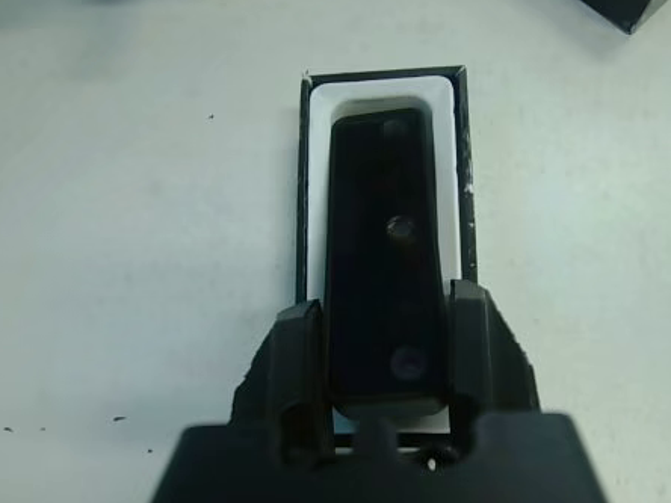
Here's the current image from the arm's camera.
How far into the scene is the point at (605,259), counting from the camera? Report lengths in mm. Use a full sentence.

The range from the camera to the point at (605,259) is 134 millimeters.

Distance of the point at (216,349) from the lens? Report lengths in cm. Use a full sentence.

Seen from the camera, the point at (216,349) lies at a depth of 14.5 centimeters.

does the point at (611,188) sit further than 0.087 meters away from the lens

yep

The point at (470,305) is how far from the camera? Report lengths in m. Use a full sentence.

The range from the camera to the point at (470,305) is 0.095 meters.

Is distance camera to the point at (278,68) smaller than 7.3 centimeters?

nope

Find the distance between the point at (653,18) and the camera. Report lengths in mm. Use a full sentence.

From the lens, the point at (653,18) is about 158 millimeters away.

